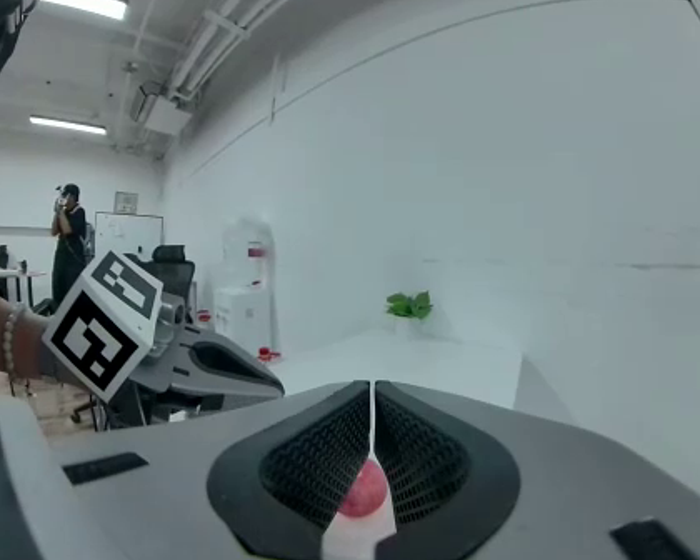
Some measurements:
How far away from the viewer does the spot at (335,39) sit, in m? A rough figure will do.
~1.22 metres
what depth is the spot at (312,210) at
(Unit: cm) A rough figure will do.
~138 centimetres
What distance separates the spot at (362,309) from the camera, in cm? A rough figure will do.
~118 centimetres
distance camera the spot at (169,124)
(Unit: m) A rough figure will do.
~2.75 metres
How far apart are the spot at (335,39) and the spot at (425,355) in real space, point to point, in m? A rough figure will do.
~1.87 metres
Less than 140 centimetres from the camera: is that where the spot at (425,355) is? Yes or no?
Yes
